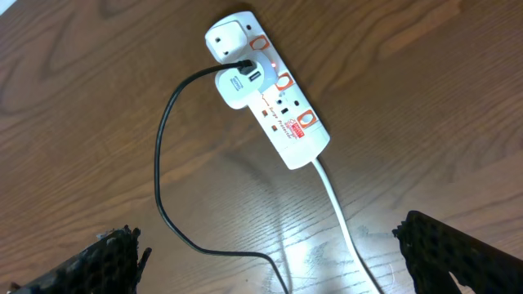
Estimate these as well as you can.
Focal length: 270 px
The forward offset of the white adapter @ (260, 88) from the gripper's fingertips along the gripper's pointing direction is 22.6 cm.
